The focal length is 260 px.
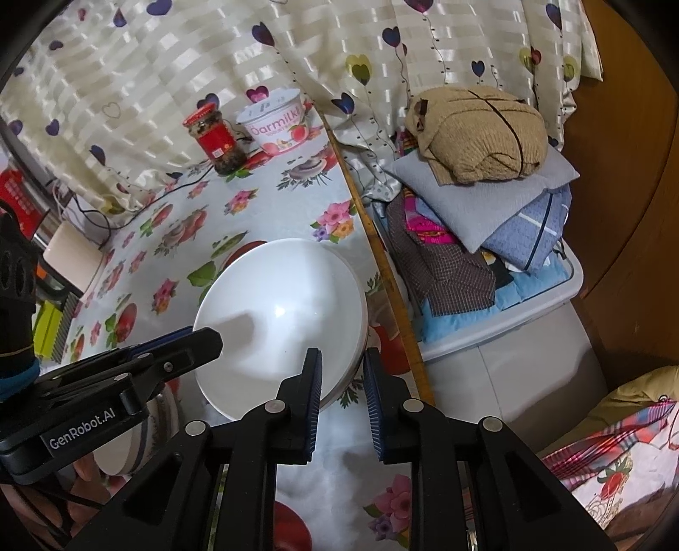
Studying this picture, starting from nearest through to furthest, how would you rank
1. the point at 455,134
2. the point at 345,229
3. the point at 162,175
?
the point at 345,229 < the point at 455,134 < the point at 162,175

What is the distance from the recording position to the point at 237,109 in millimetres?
407

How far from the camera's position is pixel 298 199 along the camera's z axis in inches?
11.56

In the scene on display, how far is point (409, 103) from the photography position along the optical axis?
1.472 feet

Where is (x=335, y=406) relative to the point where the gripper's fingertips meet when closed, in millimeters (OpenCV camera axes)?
(-3, 43, 35)

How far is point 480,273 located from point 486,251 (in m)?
0.079

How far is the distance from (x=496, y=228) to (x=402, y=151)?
0.288m

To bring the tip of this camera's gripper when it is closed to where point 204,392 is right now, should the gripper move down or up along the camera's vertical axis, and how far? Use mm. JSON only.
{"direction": "down", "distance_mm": 23}

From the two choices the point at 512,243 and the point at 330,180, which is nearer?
the point at 330,180

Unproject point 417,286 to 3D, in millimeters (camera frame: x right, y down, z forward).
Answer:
(154, -4, 496)

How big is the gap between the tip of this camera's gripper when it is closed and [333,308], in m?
0.039

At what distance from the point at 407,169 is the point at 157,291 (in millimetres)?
507

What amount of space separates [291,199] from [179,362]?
0.778 feet

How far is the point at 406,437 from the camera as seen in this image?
2.68 inches

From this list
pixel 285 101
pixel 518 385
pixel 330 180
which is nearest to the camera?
pixel 330 180

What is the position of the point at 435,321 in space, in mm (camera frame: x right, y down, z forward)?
(187, 64, 479)

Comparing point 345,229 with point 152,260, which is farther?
point 152,260

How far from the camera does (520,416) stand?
561mm

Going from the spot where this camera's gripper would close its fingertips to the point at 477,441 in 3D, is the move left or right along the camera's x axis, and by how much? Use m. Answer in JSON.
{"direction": "right", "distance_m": 0.041}

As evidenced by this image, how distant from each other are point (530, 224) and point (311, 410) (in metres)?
0.506

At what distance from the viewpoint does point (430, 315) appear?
481 mm

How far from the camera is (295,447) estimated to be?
65 mm

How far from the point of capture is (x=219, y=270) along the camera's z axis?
0.895 ft

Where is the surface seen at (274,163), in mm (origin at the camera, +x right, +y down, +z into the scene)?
(-102, -196, 370)

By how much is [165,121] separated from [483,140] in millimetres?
620

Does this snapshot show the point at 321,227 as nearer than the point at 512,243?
Yes

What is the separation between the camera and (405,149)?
0.536 metres
